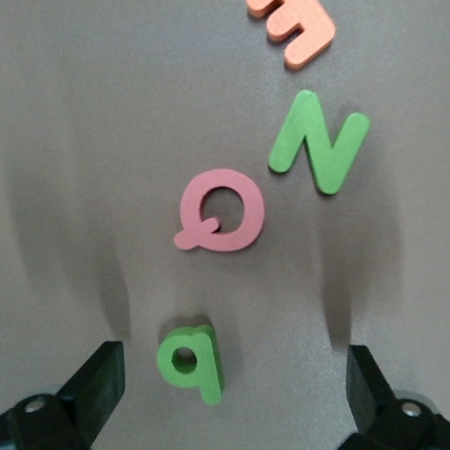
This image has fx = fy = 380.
Prompt: need width of the pink letter located at (x=200, y=232)
Response: ~3.2 cm

Prompt: Estimate how far from the lens the green letter located at (x=303, y=126) is.
Response: ~14.0 cm

Prompt: What distance separates the pink letter located at (x=200, y=232) from the camera?
Response: ~14.7 cm

